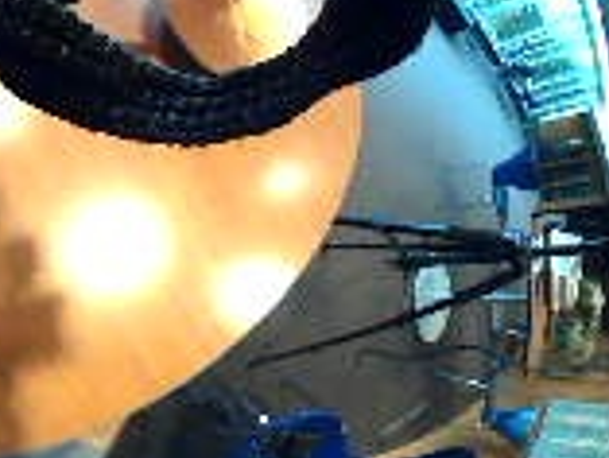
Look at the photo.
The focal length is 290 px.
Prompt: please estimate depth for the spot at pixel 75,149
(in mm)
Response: 153 mm

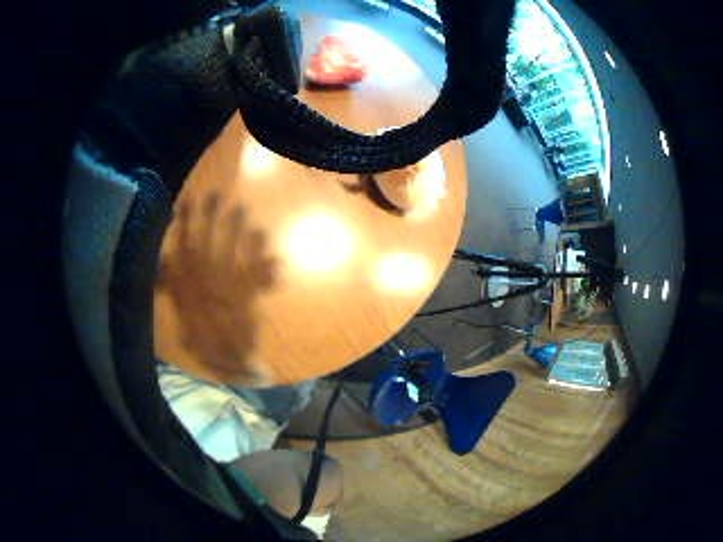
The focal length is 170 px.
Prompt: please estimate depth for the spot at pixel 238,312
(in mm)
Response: 183 mm

